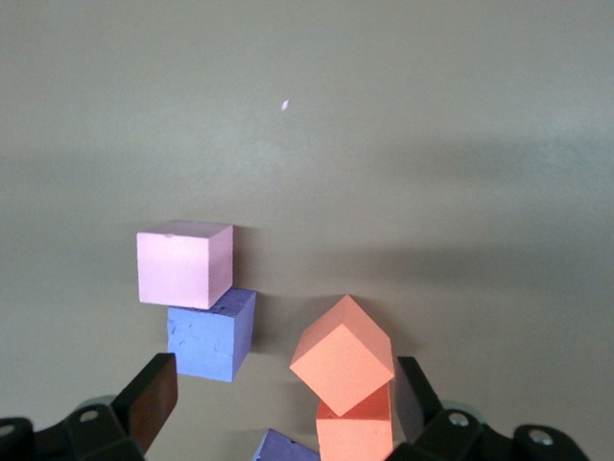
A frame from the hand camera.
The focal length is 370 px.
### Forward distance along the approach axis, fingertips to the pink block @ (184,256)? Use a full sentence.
The axial distance from the jaws to the pink block @ (184,256) is 13.8 cm.

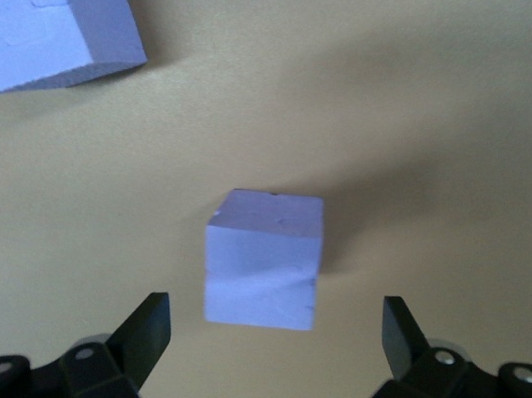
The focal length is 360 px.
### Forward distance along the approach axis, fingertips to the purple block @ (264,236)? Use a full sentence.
The axial distance from the jaws to the purple block @ (264,236) is 2.4 cm.

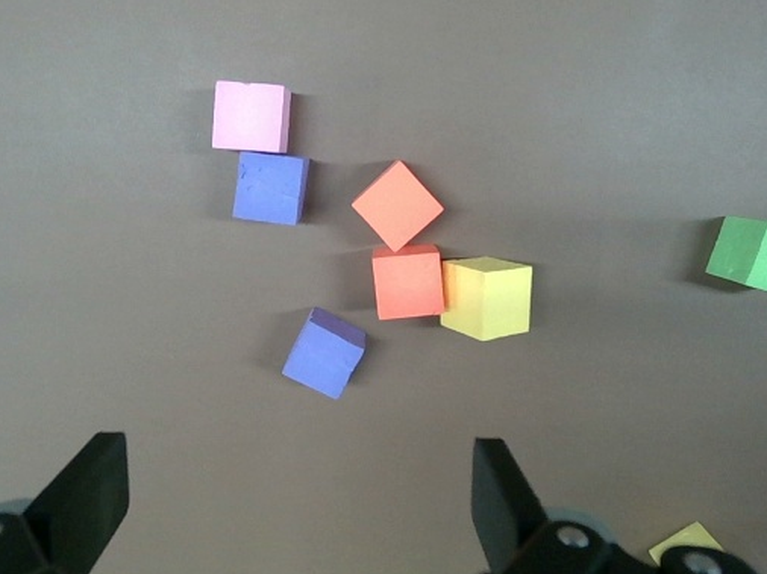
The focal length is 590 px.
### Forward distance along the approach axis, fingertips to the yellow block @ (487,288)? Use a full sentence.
The axial distance from the jaws to the yellow block @ (487,288) is 35.9 cm.

